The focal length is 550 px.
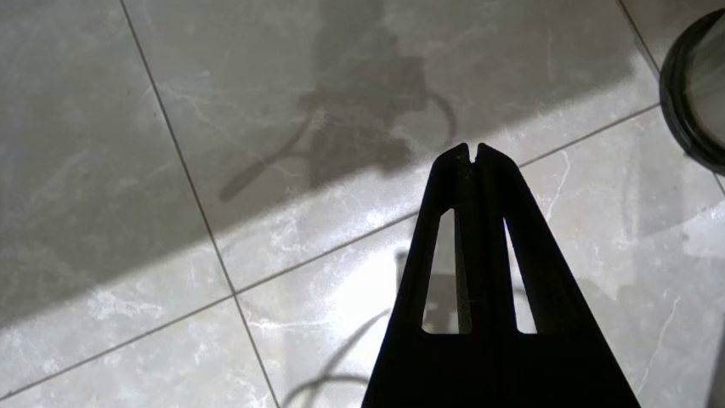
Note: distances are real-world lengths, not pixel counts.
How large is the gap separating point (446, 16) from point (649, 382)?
0.532 meters

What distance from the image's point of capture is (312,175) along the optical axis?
72.1cm

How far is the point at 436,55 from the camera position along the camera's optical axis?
2.400 ft

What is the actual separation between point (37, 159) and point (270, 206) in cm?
31.2

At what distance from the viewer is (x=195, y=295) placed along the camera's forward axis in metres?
0.713

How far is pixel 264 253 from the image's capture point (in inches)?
28.00

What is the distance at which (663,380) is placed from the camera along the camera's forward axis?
633mm

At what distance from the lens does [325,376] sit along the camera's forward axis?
0.679m

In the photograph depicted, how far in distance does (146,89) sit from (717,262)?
30.14 inches

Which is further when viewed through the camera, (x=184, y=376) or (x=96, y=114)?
(x=96, y=114)

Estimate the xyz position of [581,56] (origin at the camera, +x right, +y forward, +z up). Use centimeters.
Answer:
(29.1, 70.8, 19.6)

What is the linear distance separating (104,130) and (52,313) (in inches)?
9.35

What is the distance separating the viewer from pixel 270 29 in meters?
0.761

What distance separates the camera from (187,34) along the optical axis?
77.2 cm

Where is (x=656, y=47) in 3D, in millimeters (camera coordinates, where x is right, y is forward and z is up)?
(392, 697, 209)

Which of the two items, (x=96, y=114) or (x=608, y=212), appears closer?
(x=608, y=212)

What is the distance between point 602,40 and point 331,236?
0.442m

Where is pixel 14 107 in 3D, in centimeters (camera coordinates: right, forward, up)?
(-45.4, 78.2, 12.8)

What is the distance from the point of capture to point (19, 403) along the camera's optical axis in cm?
72.4

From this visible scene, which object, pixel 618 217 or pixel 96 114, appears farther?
pixel 96 114

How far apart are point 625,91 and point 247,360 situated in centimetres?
58.7
